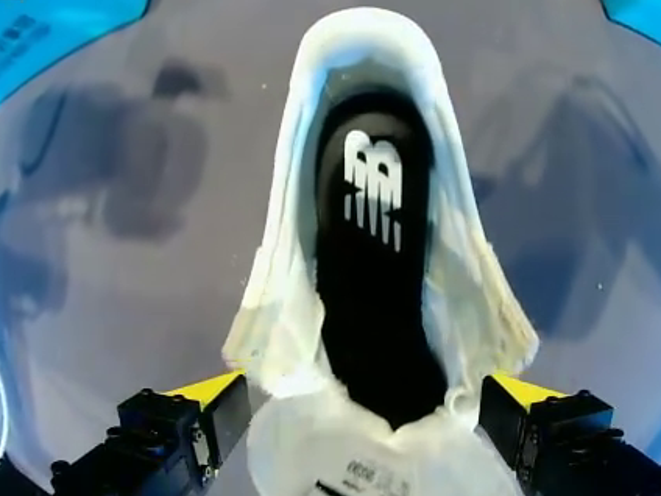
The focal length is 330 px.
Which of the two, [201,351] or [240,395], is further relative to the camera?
[201,351]

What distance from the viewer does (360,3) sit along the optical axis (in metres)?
0.184

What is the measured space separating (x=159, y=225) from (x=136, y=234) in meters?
0.024

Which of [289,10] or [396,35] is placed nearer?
[396,35]

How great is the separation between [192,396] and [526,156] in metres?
0.227

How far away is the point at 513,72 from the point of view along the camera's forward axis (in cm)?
18.0

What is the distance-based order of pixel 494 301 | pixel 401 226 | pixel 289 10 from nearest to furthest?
pixel 494 301 < pixel 401 226 < pixel 289 10

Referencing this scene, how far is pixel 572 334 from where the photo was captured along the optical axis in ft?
0.651

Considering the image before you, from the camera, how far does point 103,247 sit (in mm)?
222

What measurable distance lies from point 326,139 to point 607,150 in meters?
0.215

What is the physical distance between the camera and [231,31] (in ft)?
0.635

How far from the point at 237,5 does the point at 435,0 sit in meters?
0.145

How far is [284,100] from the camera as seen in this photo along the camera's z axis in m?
0.197

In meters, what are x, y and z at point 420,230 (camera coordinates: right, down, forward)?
(0.043, -0.009, 0.155)

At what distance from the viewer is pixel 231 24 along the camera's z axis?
193mm

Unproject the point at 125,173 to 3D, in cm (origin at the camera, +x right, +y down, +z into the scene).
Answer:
(-15.8, -5.7, 21.3)

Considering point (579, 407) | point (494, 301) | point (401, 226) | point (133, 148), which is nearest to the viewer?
point (579, 407)

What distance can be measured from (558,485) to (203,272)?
22.2 cm

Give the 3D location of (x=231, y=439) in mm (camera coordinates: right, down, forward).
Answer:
(-36, 65, 96)

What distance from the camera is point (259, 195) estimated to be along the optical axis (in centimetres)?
20.6

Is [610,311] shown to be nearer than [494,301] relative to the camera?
No

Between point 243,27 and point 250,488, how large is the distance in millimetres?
383

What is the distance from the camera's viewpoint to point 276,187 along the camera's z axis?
0.395 feet
